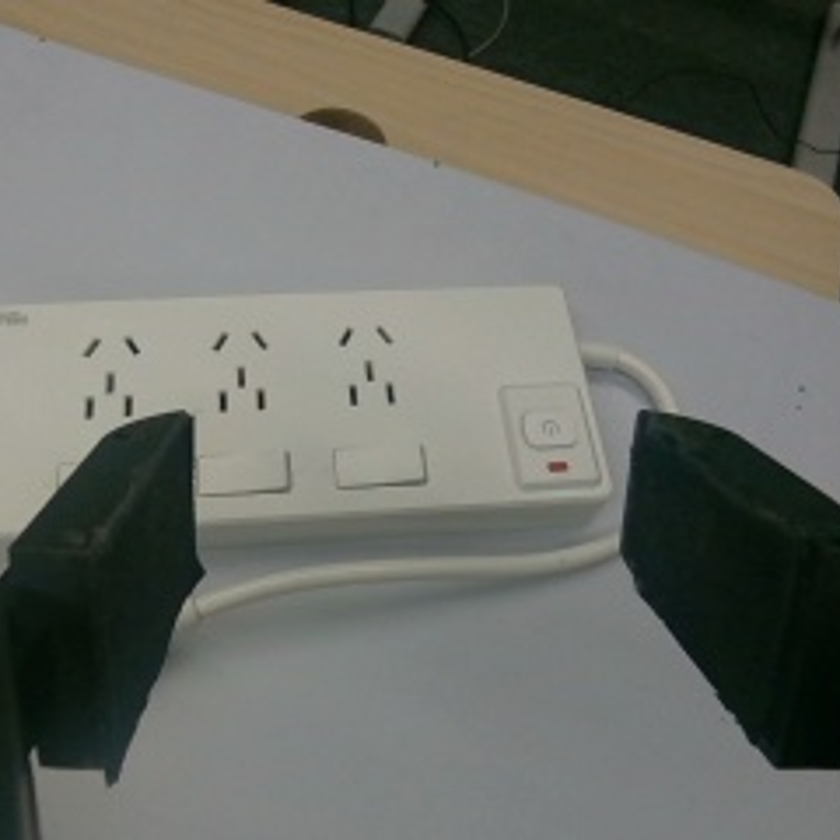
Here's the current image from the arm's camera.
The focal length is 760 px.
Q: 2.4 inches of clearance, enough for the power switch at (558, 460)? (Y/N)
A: Y
